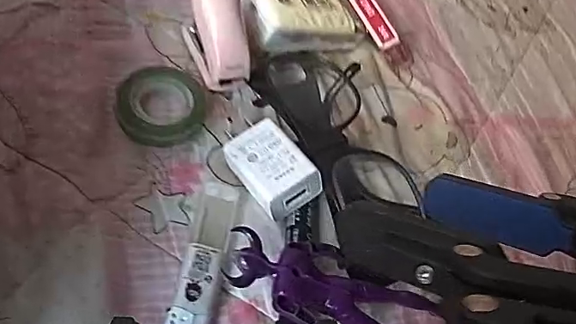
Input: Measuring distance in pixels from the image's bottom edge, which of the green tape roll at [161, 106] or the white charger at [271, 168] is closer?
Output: the white charger
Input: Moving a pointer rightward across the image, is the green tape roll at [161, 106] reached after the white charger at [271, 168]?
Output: no
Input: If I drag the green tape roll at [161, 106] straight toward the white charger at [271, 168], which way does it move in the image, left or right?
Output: right
